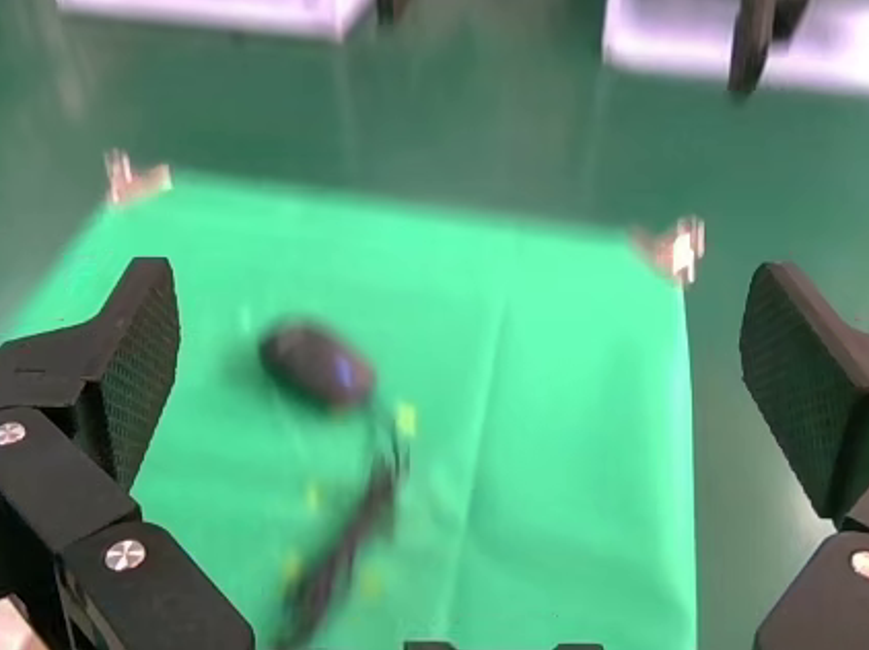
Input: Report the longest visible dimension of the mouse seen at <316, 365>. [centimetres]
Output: approx. 9.4 cm
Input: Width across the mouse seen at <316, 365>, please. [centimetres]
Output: approx. 5.4 cm
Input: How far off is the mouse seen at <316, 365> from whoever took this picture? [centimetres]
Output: approx. 68.9 cm
